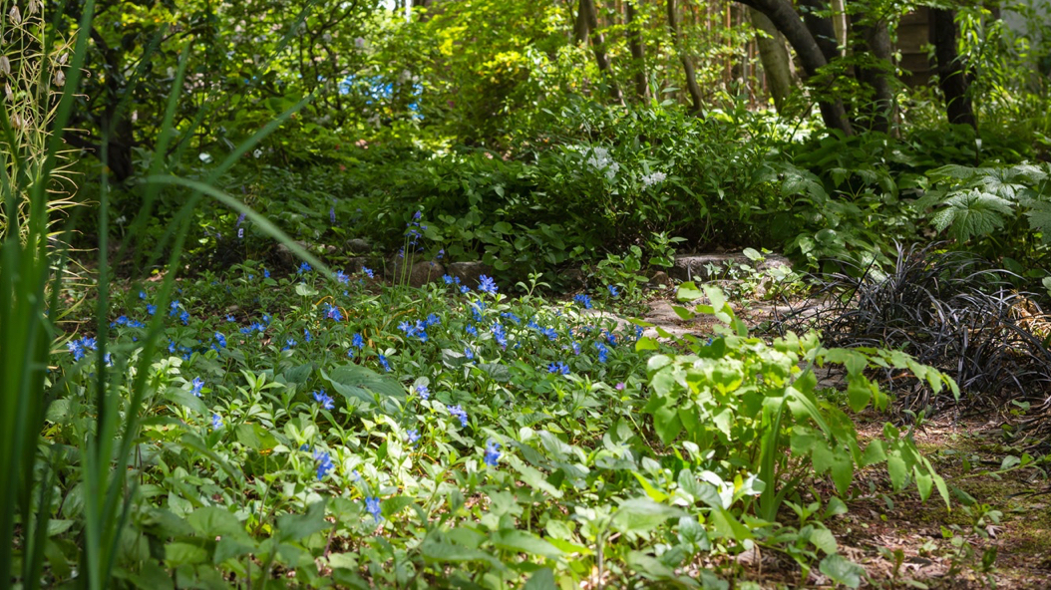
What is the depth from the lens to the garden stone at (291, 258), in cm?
406.6
